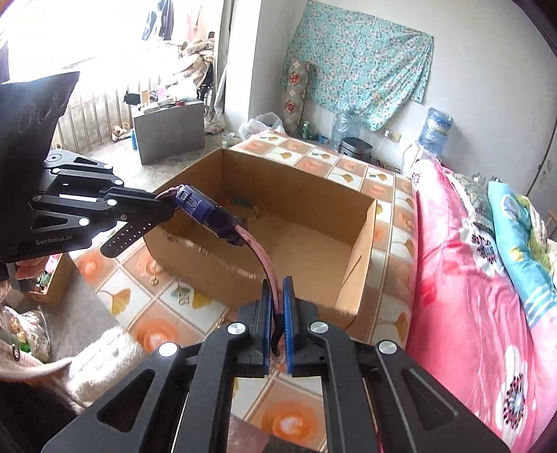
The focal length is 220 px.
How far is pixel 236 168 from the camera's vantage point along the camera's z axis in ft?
1.415

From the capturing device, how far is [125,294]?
10.98 inches

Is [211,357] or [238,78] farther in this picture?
[238,78]

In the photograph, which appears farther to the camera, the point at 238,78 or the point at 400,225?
the point at 238,78

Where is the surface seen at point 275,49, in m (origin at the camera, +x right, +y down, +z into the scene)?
(-0.024, -1.625, 1.551)

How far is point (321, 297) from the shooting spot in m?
0.331

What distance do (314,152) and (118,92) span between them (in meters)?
2.405

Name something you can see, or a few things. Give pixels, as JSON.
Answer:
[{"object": "watch case", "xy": [202, 206]}, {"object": "pink floral quilt", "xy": [468, 282]}]

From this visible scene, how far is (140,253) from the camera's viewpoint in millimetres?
339

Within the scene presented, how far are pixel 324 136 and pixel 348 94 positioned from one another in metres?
0.523

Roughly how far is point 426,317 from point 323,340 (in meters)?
0.380

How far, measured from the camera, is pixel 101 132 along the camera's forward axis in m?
1.685

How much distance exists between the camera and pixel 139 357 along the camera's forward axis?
8.75 inches

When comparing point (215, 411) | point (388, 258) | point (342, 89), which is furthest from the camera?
point (342, 89)

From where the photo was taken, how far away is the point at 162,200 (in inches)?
6.00

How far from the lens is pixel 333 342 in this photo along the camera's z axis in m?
0.068

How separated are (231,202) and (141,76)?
2566 millimetres

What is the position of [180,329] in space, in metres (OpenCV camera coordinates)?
(-0.136, 0.142, 0.262)
